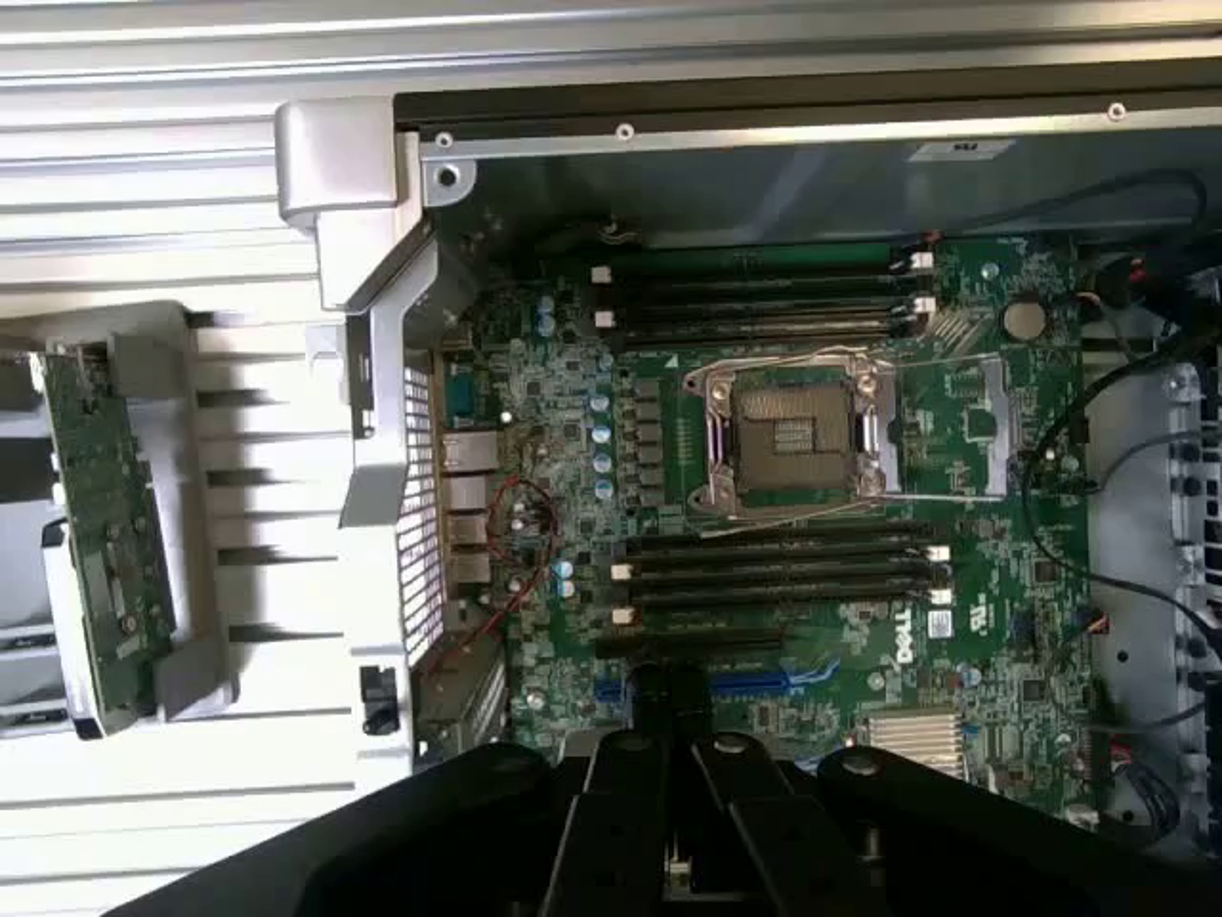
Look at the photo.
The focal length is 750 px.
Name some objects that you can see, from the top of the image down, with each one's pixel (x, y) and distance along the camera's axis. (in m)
black cable: [1188, 180]; 0.266 m
green circuit board: [617, 440]; 0.358 m
green circuit board: [109, 501]; 0.317 m
silver heatsink: [930, 738]; 0.357 m
black cable: [1161, 803]; 0.354 m

